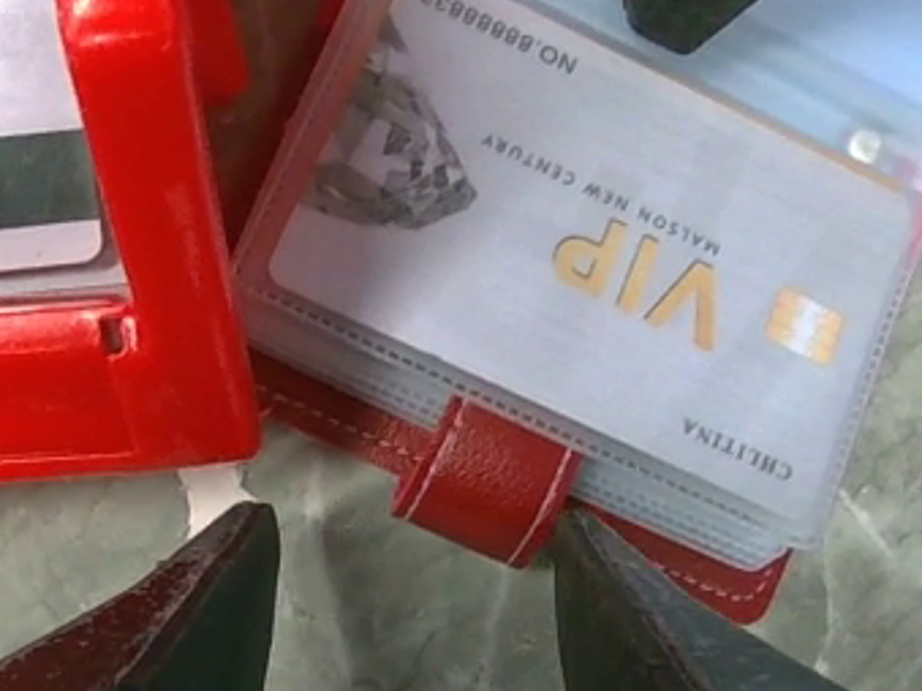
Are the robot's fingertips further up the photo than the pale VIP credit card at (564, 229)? no
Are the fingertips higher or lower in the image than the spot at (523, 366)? lower
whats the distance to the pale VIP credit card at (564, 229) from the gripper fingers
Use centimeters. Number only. 4.8
